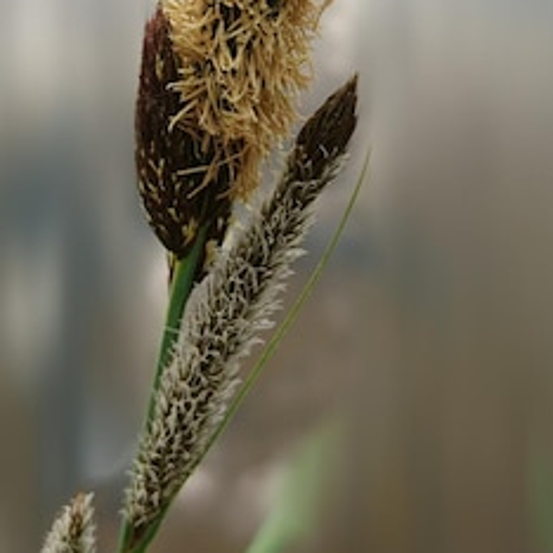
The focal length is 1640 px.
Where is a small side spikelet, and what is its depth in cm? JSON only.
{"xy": [232, 320], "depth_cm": 10.3}
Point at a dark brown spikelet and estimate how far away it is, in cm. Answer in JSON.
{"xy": [176, 152], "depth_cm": 10.2}
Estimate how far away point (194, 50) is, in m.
0.102
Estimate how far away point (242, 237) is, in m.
0.104
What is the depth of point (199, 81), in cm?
10.2
